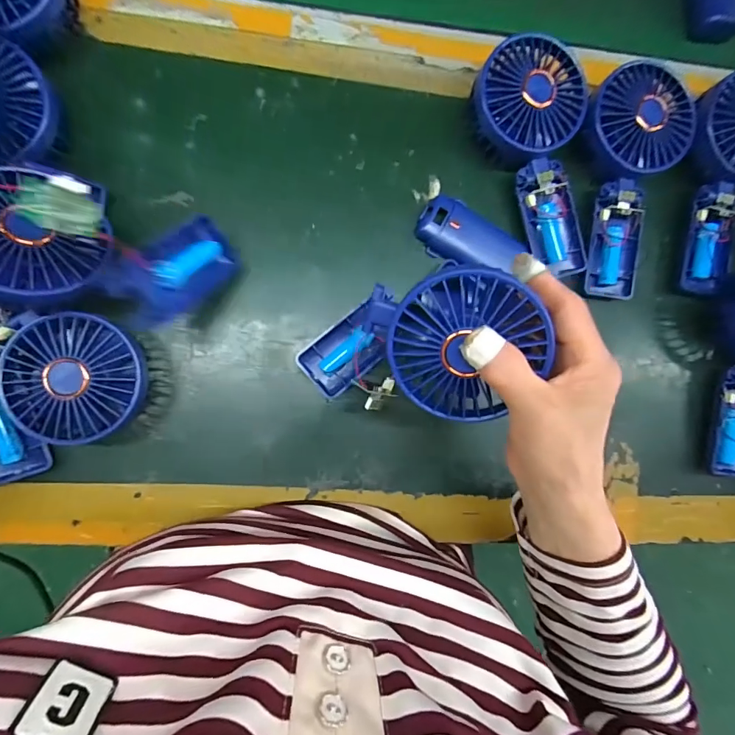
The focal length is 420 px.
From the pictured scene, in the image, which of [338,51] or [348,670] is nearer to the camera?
[348,670]

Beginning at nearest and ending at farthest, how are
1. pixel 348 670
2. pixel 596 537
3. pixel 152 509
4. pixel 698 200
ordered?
1. pixel 348 670
2. pixel 596 537
3. pixel 152 509
4. pixel 698 200

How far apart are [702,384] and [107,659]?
47.1 centimetres

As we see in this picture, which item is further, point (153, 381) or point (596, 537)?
point (153, 381)

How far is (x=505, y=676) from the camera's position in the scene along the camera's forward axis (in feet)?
0.699

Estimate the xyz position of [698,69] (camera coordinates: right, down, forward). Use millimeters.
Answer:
(287, -259, 367)

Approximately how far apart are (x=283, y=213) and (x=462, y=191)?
153mm

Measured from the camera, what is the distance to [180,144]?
0.330 metres

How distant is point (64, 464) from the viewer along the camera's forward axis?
31.4 centimetres

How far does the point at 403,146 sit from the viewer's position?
1.164 ft

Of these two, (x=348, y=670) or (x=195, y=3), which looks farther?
(x=195, y=3)

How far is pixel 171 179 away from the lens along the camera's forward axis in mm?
328

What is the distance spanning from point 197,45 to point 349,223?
17.9 cm

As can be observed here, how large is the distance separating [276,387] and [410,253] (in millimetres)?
154

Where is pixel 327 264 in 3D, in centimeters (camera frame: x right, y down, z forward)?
(-3.3, -8.3, 34.4)

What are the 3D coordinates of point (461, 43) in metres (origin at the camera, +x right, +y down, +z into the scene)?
(0.081, -0.278, 0.363)

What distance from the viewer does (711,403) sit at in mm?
373

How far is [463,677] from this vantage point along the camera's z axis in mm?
201

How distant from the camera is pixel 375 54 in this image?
34.6cm

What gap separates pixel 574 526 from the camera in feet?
0.747

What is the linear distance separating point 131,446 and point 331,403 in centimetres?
15.4

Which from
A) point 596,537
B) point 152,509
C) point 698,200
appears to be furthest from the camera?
point 698,200

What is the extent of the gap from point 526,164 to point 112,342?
346 mm
